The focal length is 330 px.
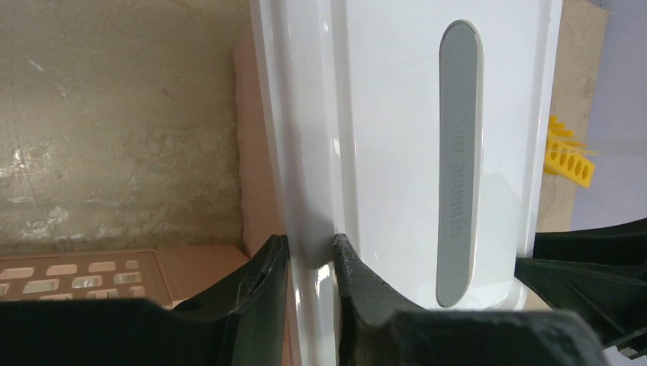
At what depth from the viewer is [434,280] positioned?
0.205 meters

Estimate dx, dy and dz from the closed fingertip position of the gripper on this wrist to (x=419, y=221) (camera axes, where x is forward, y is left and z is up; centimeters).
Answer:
(3.6, -5.9, 0.5)

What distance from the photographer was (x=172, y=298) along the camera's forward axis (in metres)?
0.187

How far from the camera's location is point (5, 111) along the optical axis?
193 millimetres

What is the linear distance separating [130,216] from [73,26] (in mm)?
129

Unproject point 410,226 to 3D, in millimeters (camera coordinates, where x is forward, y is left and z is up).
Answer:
(181, -46, -22)

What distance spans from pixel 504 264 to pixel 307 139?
0.199m

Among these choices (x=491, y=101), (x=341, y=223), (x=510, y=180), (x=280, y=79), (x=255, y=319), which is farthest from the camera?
(x=510, y=180)

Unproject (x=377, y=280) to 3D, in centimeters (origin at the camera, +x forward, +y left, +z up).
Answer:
(9.1, -1.4, -2.6)

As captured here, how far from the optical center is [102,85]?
216 millimetres

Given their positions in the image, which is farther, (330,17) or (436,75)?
(436,75)

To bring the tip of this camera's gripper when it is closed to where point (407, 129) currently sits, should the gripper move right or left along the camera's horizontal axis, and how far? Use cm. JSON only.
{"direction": "right", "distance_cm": 4.8}

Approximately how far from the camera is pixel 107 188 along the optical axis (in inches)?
9.03

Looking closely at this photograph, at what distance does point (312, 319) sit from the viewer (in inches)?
5.99

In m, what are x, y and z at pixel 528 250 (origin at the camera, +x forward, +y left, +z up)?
(0.259, -0.160, -0.051)

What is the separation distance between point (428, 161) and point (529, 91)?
10.3 centimetres

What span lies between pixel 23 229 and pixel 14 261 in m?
0.020

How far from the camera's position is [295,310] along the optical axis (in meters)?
0.149

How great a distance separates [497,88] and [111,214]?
0.275 meters

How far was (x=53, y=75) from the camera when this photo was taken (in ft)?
0.662

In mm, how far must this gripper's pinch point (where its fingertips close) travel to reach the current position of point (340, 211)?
19

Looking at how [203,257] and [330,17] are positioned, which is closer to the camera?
[330,17]

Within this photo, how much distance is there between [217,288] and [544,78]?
0.809 ft

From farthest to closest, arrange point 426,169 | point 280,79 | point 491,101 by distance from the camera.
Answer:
point 491,101 → point 426,169 → point 280,79

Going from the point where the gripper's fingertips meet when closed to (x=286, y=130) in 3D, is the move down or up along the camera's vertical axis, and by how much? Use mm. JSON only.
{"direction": "up", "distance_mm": 47}

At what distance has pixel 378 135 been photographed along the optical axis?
15.6cm
